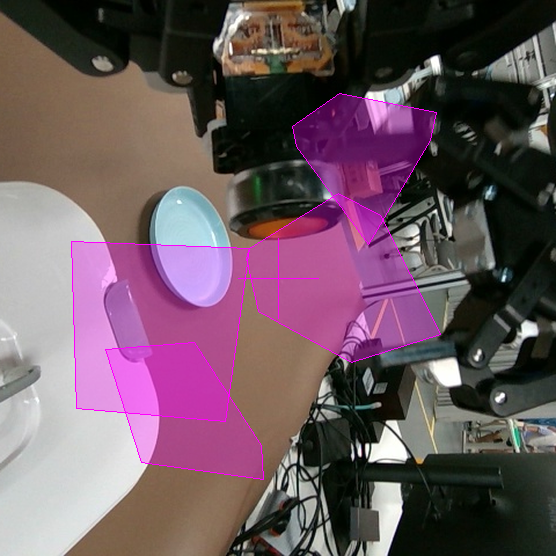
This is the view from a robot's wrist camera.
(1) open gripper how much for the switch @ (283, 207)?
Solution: approximately 3.4 centimetres
